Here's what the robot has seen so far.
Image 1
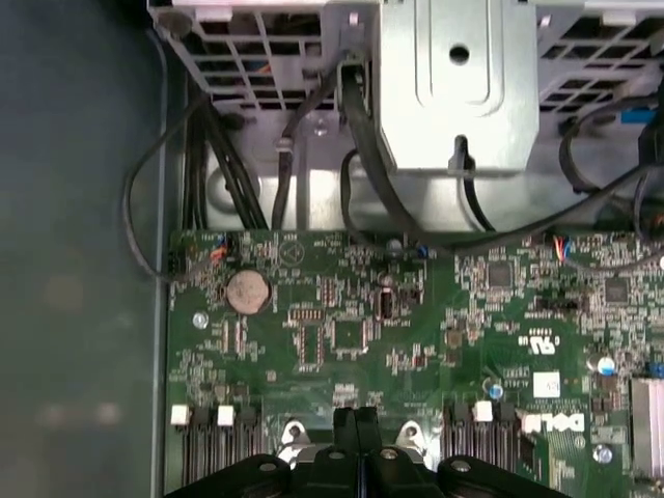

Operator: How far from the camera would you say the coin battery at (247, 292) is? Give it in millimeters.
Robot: Approximately 196 millimetres.
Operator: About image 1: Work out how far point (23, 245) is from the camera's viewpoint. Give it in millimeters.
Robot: Approximately 111 millimetres.
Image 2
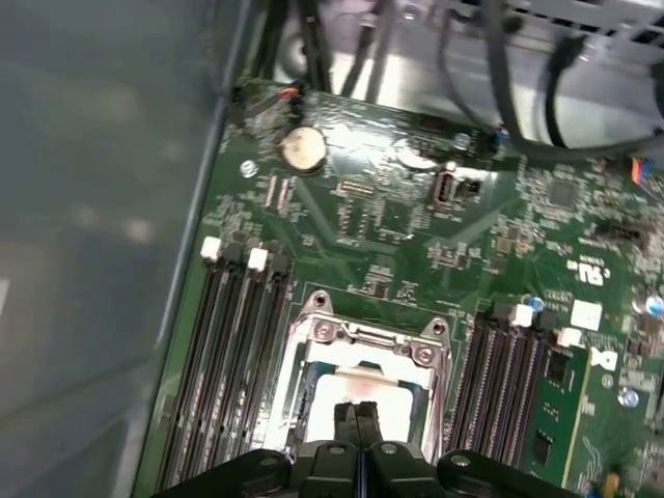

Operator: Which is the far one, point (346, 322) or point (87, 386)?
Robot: Point (346, 322).
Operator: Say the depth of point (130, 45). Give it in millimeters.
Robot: Approximately 113 millimetres.
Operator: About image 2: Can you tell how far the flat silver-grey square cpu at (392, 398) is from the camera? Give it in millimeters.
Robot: Approximately 180 millimetres.
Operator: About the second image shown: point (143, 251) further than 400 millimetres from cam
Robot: No.
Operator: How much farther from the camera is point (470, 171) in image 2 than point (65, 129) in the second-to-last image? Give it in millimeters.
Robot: 66 millimetres.
